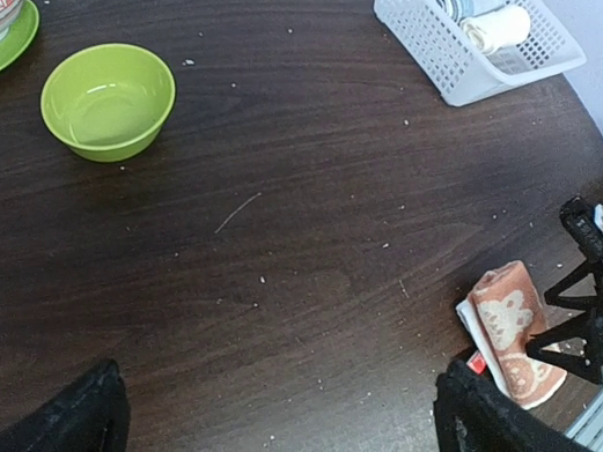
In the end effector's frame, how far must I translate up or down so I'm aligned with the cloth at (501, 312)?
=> Go 13.8 cm down.
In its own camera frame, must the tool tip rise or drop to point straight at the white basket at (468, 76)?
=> Up.
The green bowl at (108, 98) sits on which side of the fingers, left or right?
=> My answer: left.
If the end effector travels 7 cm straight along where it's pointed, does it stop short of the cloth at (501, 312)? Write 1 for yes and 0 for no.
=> 1
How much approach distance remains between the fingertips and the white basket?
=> Roughly 35.8 cm.
